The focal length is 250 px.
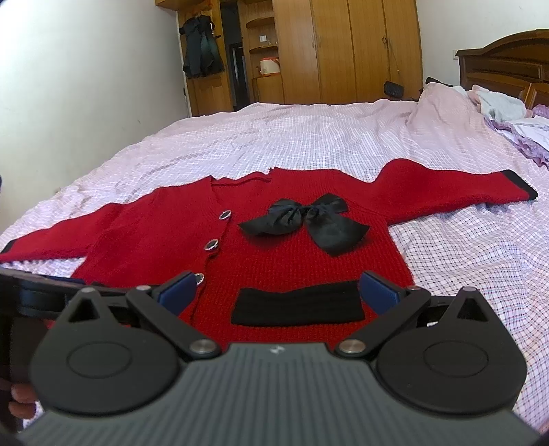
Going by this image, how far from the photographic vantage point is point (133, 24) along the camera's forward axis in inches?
74.58

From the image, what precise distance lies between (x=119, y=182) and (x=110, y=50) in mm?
2187

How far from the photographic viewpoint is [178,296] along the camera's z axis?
0.343 ft

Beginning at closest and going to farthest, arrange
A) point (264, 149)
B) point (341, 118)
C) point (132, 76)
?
point (264, 149) → point (341, 118) → point (132, 76)

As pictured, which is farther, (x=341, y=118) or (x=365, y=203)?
(x=341, y=118)

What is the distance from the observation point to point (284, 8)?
6.984 feet

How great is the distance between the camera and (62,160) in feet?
4.582

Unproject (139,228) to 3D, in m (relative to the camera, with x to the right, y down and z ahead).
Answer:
(-0.233, 0.025, 0.387)

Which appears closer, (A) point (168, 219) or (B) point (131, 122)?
(A) point (168, 219)

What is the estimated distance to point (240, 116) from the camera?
4.110 feet

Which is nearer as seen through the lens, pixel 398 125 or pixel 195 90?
pixel 398 125

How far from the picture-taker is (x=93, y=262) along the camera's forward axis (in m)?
0.292

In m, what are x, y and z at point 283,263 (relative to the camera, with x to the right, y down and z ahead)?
(0.007, 0.055, 0.277)

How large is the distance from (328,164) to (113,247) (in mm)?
439

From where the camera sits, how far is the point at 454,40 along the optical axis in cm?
144.6

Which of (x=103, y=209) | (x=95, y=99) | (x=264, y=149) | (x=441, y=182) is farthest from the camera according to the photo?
(x=95, y=99)

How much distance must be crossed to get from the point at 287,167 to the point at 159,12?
3.447 metres

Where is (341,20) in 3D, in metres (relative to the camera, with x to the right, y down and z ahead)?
(0.697, -2.101, 2.112)

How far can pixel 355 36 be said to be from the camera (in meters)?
2.186

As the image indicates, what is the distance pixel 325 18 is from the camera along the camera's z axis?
2.124 metres

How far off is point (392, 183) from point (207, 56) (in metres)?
3.002

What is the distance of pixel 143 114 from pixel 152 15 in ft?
4.600

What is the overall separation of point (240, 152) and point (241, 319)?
1.823 feet
